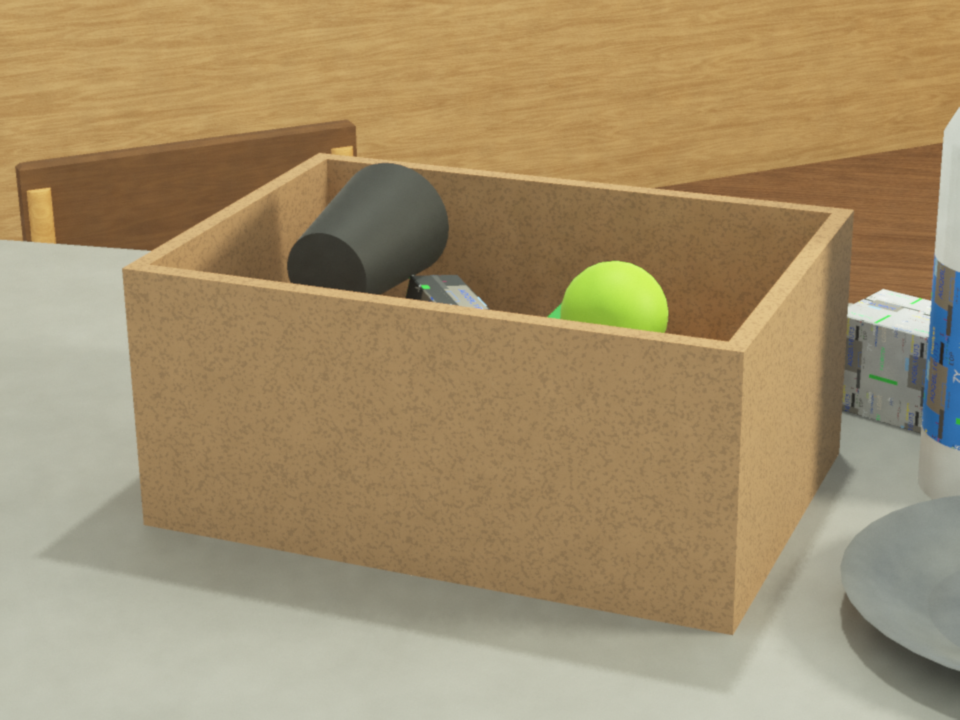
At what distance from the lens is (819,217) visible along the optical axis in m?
1.27

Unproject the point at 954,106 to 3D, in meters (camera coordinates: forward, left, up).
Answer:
(5.397, -1.280, 0.684)

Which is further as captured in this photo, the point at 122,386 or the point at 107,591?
the point at 122,386

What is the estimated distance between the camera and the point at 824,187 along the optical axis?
505.8 centimetres

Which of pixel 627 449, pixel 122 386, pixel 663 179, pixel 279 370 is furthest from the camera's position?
pixel 663 179

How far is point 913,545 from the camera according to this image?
1.18 metres

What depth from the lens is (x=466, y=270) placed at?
1384 millimetres

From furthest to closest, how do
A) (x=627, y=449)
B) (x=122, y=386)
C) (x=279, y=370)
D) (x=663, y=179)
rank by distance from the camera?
(x=663, y=179)
(x=122, y=386)
(x=279, y=370)
(x=627, y=449)

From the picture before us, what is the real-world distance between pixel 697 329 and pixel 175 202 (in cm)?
121.2

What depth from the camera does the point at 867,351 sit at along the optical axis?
4.502ft

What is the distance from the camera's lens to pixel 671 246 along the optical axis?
1318mm

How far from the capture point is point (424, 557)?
1.18m

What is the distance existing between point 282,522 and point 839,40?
4.20m

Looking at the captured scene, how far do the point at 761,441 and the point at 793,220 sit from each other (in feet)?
0.71

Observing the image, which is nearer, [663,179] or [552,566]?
[552,566]

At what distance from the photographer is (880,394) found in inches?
54.15

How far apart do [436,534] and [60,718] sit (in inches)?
9.64

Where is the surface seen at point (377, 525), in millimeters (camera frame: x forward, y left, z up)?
(1181, 61, -98)

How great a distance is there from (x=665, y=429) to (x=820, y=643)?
14.9 centimetres

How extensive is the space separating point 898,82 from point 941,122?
19.8 centimetres

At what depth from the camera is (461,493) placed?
1.15 m

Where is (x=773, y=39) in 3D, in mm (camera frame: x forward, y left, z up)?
(5077, -745, 813)

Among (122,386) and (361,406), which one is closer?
(361,406)
